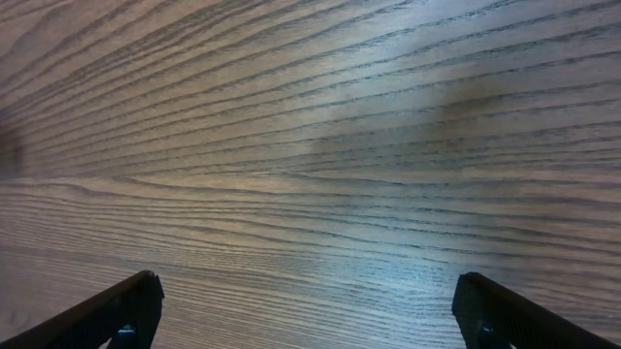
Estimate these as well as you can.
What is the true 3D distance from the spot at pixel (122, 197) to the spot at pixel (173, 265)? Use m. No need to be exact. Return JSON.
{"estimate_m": 0.07}

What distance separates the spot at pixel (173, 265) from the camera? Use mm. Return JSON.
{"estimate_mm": 247}

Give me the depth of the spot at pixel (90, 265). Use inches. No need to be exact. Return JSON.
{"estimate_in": 11}

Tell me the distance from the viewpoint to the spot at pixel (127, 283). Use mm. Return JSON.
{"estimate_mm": 81}

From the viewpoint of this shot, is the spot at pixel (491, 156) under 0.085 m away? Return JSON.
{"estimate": false}

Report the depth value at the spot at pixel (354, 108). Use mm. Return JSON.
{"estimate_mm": 162}

